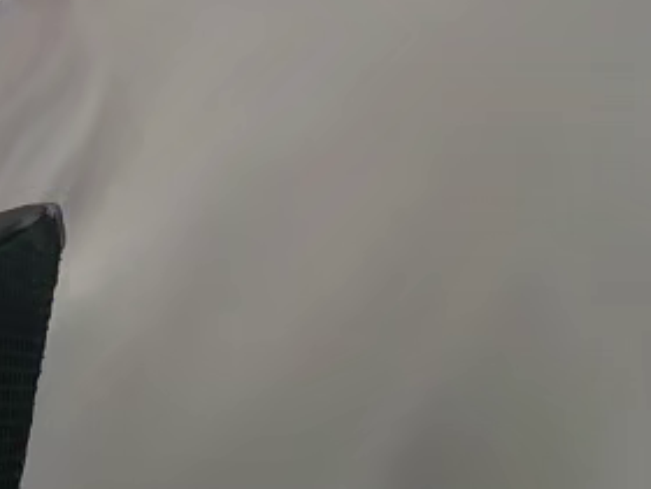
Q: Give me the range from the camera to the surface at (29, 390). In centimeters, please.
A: 9.1 centimeters
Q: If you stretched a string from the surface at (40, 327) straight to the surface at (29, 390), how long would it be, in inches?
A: 0.3 inches
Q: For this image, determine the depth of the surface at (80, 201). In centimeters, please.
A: 18.4 centimeters
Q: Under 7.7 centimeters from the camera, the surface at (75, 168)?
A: nope
